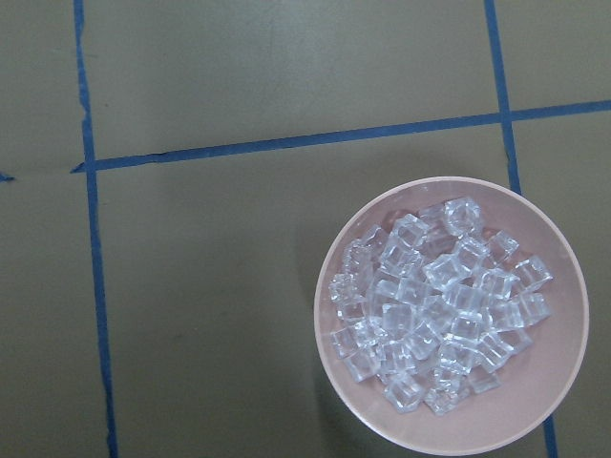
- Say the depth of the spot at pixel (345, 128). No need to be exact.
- about 17 in
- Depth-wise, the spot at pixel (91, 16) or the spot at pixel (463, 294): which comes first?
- the spot at pixel (463, 294)
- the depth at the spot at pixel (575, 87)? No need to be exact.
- about 17 in
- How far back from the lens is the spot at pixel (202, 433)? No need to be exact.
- about 16 in
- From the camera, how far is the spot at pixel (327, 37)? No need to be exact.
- about 17 in
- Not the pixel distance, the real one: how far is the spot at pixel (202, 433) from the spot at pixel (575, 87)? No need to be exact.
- about 19 in
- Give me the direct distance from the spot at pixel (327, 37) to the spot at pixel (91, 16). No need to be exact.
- about 9 in
